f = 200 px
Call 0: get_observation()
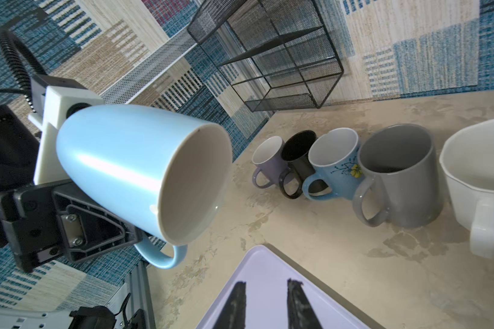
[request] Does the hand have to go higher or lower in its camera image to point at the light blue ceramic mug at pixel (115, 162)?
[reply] up
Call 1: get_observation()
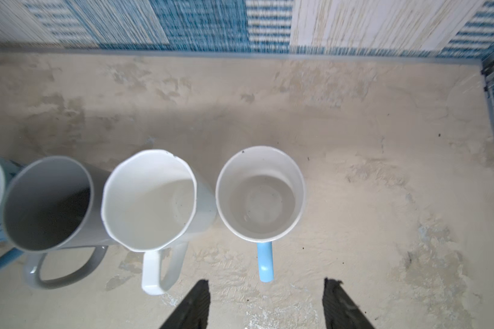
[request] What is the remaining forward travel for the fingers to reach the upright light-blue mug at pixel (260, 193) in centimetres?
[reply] 18
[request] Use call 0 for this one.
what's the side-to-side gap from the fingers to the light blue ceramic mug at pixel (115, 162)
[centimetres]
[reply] left: 9
